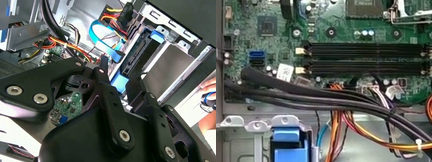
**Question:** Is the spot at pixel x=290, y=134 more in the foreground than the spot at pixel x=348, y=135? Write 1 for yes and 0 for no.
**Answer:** 1

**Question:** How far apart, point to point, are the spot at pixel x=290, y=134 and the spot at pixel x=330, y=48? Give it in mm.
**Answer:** about 167mm

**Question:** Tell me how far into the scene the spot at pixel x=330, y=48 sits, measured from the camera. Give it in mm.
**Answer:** about 333mm

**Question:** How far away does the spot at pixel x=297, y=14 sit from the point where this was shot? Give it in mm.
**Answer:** about 330mm

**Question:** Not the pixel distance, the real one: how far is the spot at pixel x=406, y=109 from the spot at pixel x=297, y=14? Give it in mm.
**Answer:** about 162mm

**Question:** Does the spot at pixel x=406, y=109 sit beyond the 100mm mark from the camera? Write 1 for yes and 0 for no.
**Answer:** 1

